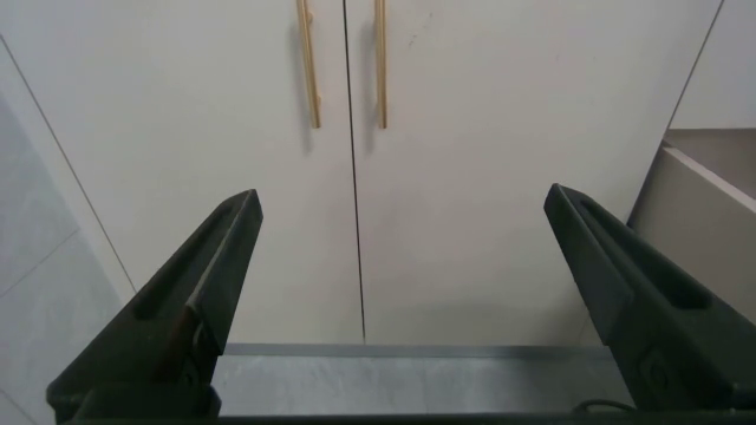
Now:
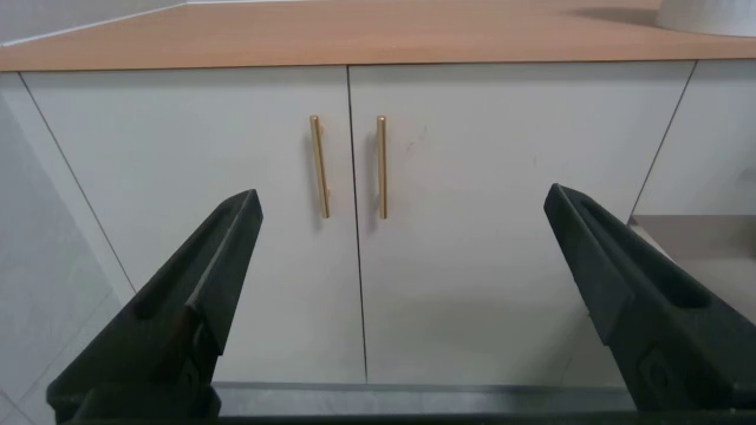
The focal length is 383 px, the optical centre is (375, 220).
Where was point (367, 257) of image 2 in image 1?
[364, 185]
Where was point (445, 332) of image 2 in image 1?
[452, 281]
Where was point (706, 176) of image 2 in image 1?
out of view
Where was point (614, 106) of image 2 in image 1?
out of view
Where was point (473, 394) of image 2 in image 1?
[480, 361]
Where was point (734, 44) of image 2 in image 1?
out of view
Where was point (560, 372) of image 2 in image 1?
[578, 331]
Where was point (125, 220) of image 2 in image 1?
[90, 138]
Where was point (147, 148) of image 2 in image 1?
[110, 43]
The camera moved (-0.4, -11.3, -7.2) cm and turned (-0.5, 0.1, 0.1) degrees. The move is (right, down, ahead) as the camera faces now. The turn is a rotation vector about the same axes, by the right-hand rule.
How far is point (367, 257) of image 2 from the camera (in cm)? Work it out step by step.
In image 1: (364, 185)
Lens distortion: small
Without the rotation = (364, 185) rotated by (0.5, -0.1, -0.1) degrees = (363, 182)
Disparity in y = 182 - 257 = -75 px
Pixels from centre = 182 - 220 = -38 px
Depth = (focal length · move down - pixels from centre · move ahead) / disparity = (383 · (-11.3) - (-38) · (-7.2)) / (-75) = (-4327.9 - 273.6) / (-75) = -4601.5 / (-75) = 61.4 cm
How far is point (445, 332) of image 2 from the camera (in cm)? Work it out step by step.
In image 1: (452, 281)
Lens distortion: small
Without the rotation = (452, 281) rotated by (0.5, -0.1, -0.1) degrees = (451, 277)
Disparity in y = 277 - 332 = -55 px
Pixels from centre = 277 - 220 = 57 px
Depth = (focal length · move down - pixels from centre · move ahead) / disparity = (383 · (-11.3) - 57 · (-7.2)) / (-55) = (-4327.9 - (-410.4)) / (-55) = -3917.5 / (-55) = 71.2 cm
